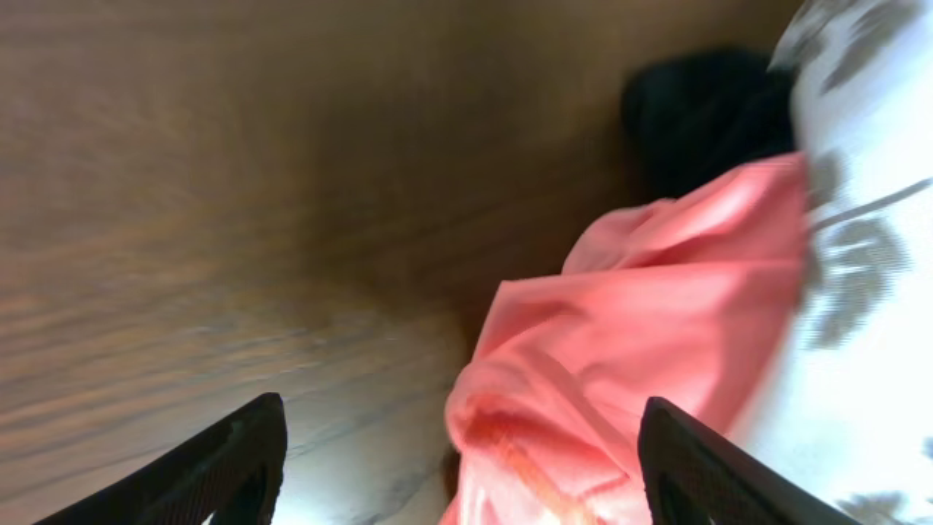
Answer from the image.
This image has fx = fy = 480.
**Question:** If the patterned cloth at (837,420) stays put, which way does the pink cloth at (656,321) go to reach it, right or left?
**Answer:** right

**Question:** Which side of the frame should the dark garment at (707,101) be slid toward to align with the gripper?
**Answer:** left

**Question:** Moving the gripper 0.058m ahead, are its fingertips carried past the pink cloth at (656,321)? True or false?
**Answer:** true

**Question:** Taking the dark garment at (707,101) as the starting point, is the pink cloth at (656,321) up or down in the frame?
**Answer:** down

